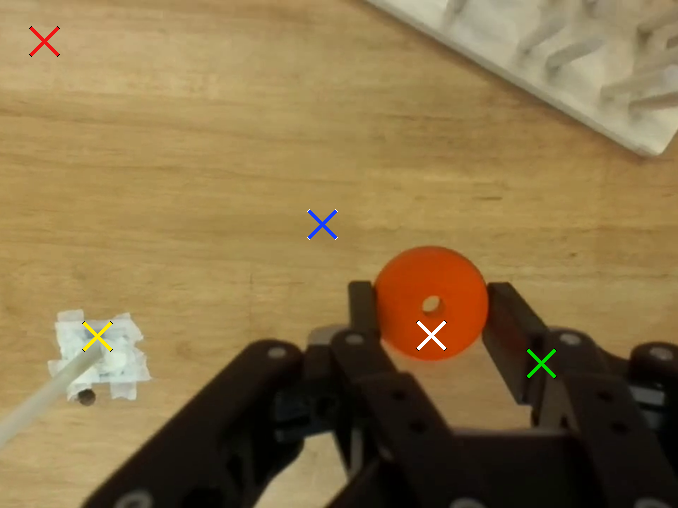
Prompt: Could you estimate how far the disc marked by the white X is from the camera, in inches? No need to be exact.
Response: 7 inches

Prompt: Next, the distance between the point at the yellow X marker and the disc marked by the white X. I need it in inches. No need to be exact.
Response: 7 inches

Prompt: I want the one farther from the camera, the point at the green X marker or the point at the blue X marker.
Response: the point at the blue X marker

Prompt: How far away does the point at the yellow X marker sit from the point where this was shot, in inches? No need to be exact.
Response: 10 inches

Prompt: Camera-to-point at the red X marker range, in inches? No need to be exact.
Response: 9 inches

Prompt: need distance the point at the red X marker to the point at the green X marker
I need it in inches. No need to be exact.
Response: 9 inches

